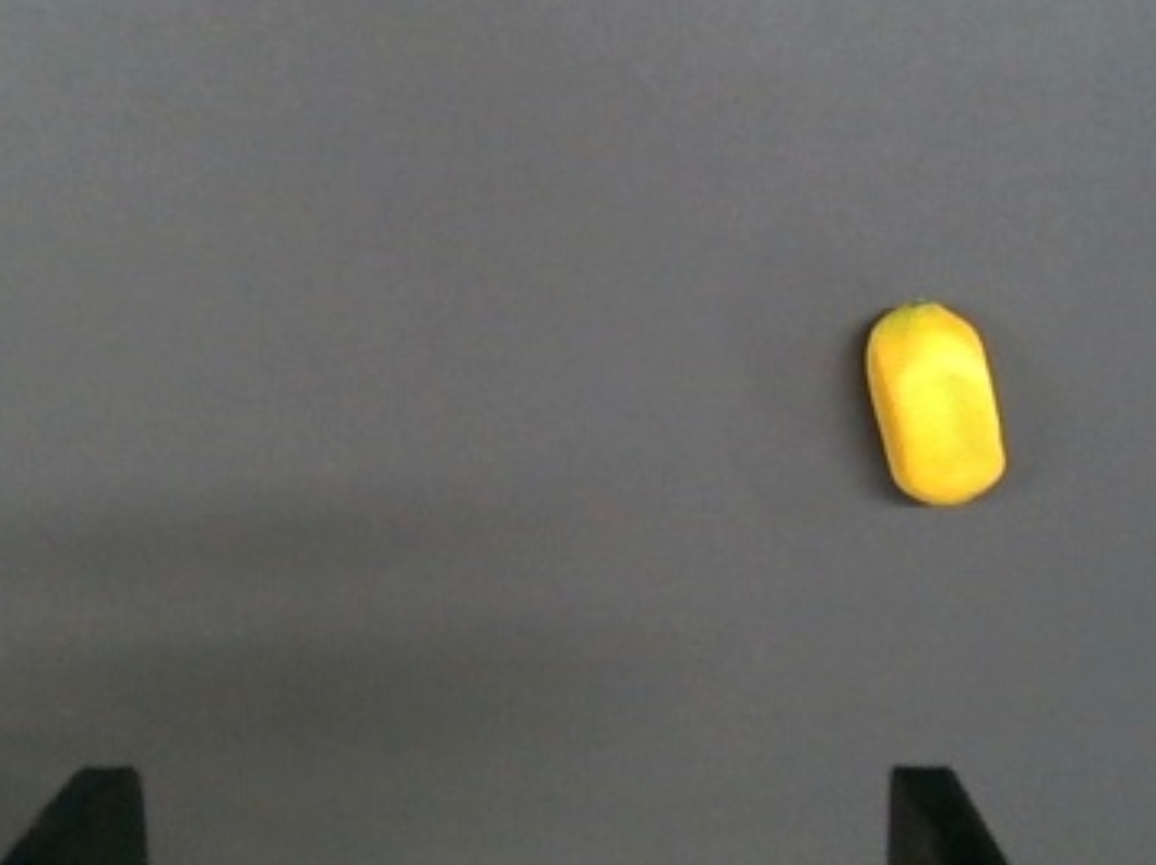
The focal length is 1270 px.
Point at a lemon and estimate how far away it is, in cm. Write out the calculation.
Location: (934, 404)
Edge pixels: (910, 302), (961, 506)
Size in pixels = √((961 − 910)² + (506 − 302)²) = 210 px
Actual size ≈ 8.3 cm
Distance from the camera = focal length × actual size / size in pixels = 1270 × 8.3 / 210 = 50.2 cm
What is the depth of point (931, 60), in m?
0.505
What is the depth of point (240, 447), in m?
0.537
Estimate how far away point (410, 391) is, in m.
0.532
